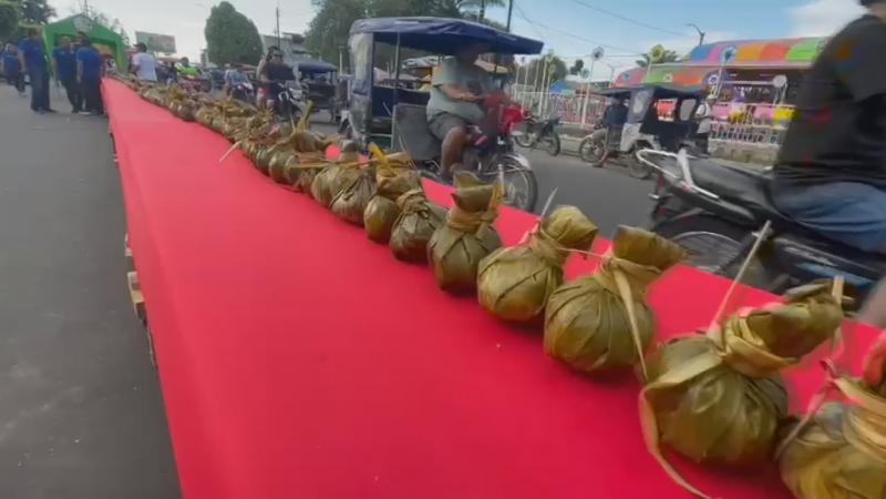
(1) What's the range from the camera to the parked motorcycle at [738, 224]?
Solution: 288 centimeters
